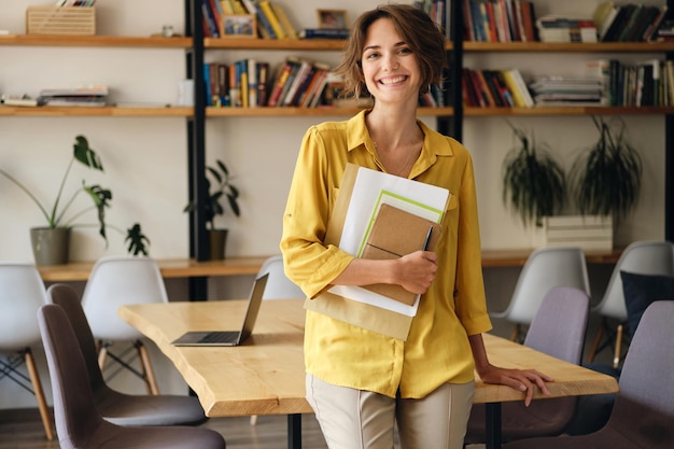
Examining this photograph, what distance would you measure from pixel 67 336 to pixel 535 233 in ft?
12.6

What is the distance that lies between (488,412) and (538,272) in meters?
2.84

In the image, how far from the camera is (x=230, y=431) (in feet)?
16.2

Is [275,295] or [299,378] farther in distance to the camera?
[275,295]

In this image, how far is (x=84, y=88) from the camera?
17.2ft

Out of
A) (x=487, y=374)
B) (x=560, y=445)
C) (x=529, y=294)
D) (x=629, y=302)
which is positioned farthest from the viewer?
(x=529, y=294)

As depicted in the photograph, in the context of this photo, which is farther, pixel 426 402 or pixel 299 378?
pixel 299 378

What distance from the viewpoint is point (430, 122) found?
5980 millimetres

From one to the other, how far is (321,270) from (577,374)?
36.2 inches

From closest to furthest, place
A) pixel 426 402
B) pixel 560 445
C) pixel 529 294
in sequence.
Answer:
pixel 426 402 < pixel 560 445 < pixel 529 294

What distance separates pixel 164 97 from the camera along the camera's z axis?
18.3 ft

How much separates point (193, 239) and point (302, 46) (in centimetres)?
126

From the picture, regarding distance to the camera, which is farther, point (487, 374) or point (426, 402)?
point (487, 374)

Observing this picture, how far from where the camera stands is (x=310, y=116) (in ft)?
19.1

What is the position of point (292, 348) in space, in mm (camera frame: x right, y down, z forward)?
(-133, 368, 2920)

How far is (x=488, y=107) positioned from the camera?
5.78 meters

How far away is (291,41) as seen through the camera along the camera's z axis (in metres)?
5.45

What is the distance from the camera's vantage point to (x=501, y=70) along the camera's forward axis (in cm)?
593

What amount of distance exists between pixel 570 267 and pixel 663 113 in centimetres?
135

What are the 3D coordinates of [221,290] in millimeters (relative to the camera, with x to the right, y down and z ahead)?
(-667, 379, 5672)

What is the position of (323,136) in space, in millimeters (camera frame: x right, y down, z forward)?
(-27, -175, 1952)

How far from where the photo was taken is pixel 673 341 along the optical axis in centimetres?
267

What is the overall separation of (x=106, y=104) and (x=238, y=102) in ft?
2.36
